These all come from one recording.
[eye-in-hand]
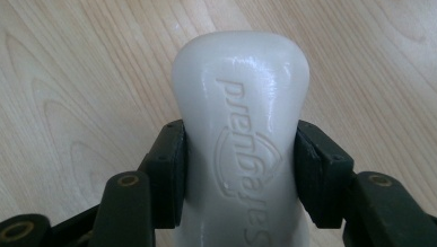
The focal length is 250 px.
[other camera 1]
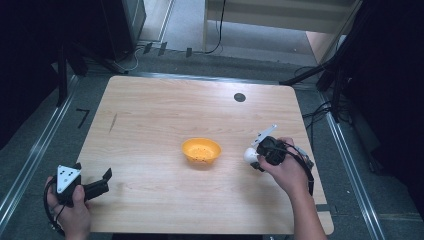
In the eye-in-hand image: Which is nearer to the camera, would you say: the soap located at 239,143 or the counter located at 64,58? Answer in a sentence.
When the soap located at 239,143 and the counter located at 64,58 are compared by distance to the camera, the closer is the soap.
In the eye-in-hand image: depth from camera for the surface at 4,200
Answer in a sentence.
The z-distance from the camera to the surface at 4,200 is 144 millimeters.
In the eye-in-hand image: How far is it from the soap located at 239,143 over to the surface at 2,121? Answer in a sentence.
The distance from the soap located at 239,143 to the surface at 2,121 is 153 millimeters.
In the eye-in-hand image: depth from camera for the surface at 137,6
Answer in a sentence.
The distance between the lens and the surface at 137,6 is 152 millimeters.
